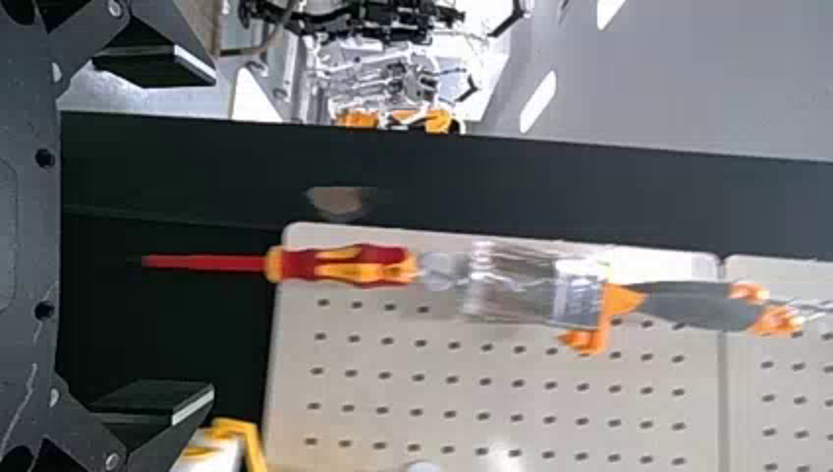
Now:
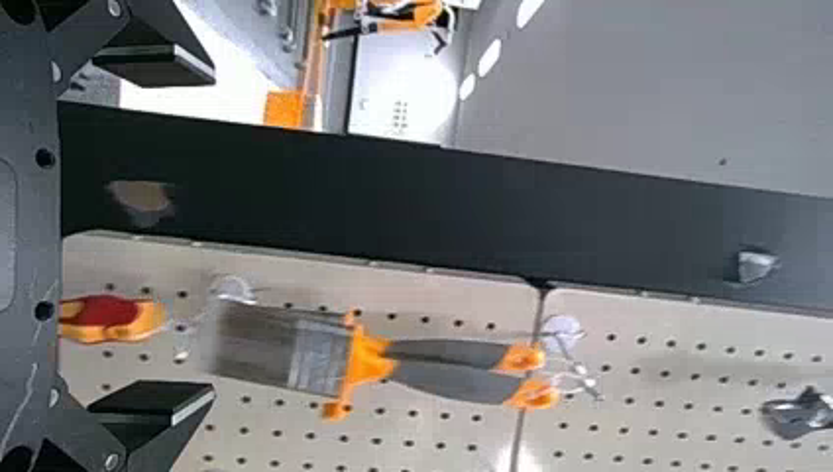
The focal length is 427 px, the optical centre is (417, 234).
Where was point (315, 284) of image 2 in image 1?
hidden
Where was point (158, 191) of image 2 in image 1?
[351, 195]
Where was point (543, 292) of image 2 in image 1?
[721, 257]
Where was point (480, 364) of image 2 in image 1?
[718, 295]
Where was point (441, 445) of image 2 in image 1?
[648, 425]
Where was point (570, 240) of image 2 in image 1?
[728, 217]
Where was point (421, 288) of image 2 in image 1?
[610, 259]
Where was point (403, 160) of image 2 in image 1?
[568, 155]
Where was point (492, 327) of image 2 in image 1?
hidden
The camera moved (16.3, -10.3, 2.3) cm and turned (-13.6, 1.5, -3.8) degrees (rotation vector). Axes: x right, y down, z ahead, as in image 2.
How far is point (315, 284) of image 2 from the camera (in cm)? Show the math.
Match in image 1: hidden, so can't triangulate
Estimated depth ≈ 35.6 cm
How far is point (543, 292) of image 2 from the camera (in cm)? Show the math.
Match in image 1: (721, 257)
Lens distortion: small
Corrected for the turn = (721, 257) rotated by (13.6, -1.5, 3.8) degrees = (709, 175)
Shift in x = 709 - 543 = 166 px
Pixels from centre = 709 - 417 = 292 px
Depth = (focal length × move right - pixels from centre × move ahead) / shift = (427 × 16.3 - 292 × 2.3) / 166 = (6960.1 - 671.6) / 166 = 6288.5 / 166 = 37.9 cm
